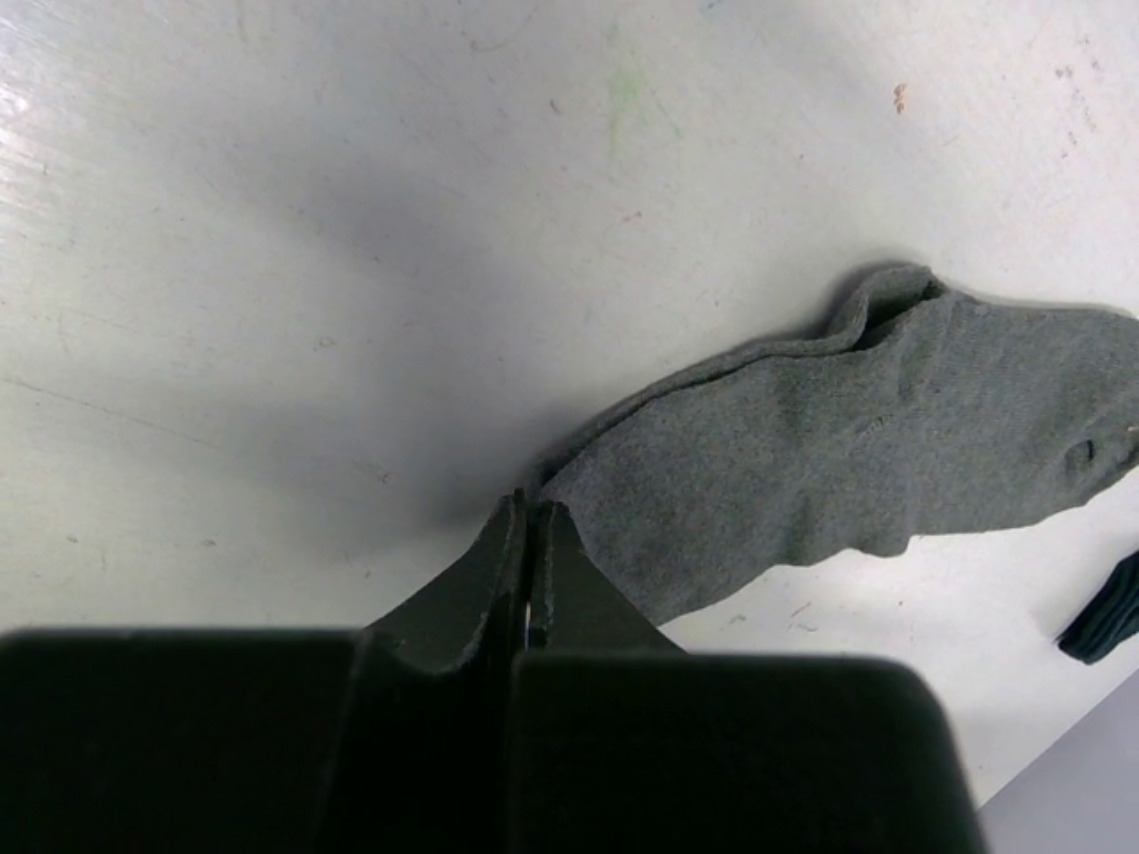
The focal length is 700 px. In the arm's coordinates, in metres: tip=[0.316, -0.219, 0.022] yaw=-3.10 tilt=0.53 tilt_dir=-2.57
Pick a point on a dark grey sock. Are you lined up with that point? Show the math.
Dark grey sock: at (944, 410)
Where the gripper would land: (514, 478)
Gap right in the picture: about 0.136 m
Gap up in the picture: about -0.016 m (measured in the arm's xy plane; from this camera angle, the point appears above the landing spot)
Picture right, in the arm's axes = (cos(yaw), sin(yaw)) = (cos(-3.10), sin(-3.10)) = (-0.999, -0.042)
Picture up, in the arm's axes = (-sin(yaw), cos(yaw)) = (0.042, -0.999)
Move = gap right * picture right + gap up * picture up = 0.136 * (-0.999, -0.042) + (-0.016) * (0.042, -0.999) = (-0.137, 0.010) m
New position = tip + move = (0.316, -0.219) + (-0.137, 0.010) = (0.179, -0.209) m
Distance to move = sqrt((-0.137)^2 + 0.010^2) = 0.137 m
Lined up (within 0.02 m)? 0.137 >= 0.02, so no
